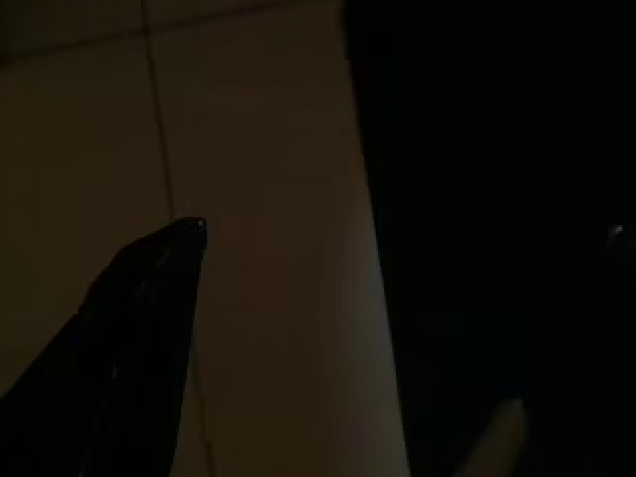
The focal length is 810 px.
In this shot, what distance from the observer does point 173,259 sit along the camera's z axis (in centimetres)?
10.1

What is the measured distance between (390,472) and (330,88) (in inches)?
12.88

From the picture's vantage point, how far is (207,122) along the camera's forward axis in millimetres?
705

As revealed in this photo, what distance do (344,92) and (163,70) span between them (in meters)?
0.17

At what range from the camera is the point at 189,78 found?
27.66 inches

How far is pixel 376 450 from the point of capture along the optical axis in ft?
2.33

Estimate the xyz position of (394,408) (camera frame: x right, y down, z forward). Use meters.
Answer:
(0.064, 0.141, 0.698)

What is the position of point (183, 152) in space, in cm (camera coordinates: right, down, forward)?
(-11.8, -7.7, 71.8)

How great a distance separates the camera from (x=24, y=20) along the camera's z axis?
2.446 ft

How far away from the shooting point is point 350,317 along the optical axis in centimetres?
69.6

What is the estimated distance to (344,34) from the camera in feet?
2.14

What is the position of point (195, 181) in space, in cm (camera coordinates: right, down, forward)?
(-10.8, -5.1, 71.9)

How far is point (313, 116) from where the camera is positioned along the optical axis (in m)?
0.67

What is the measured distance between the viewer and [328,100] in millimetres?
667

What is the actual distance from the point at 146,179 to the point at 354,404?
0.27 meters

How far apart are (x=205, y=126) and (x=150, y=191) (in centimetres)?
8.2
